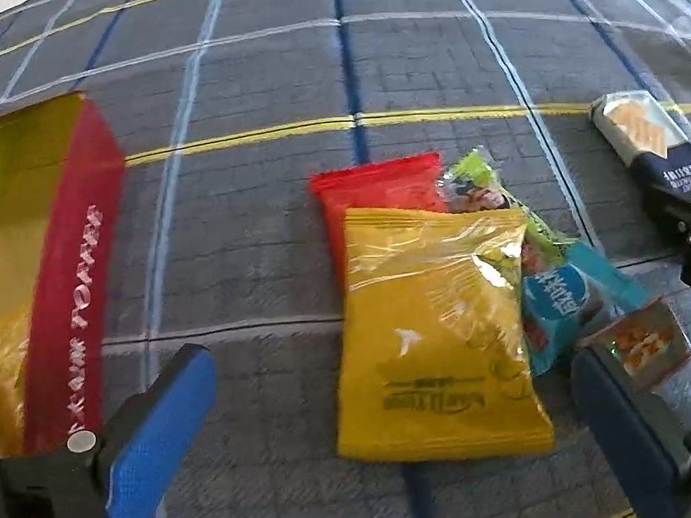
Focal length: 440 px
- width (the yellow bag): 62 mm
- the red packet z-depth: 194 mm
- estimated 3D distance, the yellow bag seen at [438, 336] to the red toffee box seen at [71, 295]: 146 mm
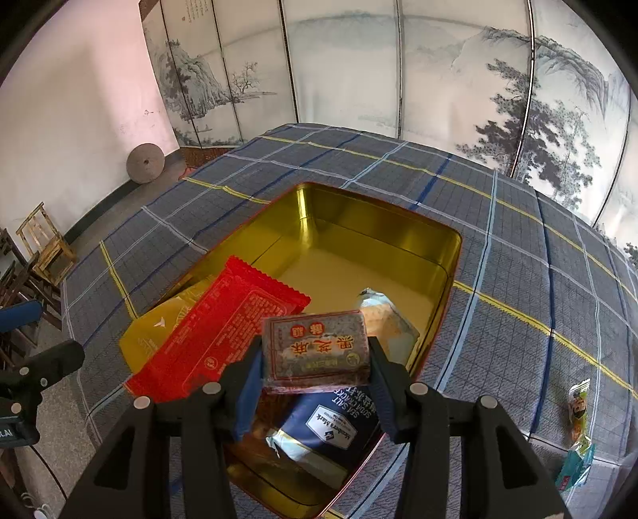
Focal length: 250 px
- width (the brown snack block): 46 mm
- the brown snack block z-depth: 104 mm
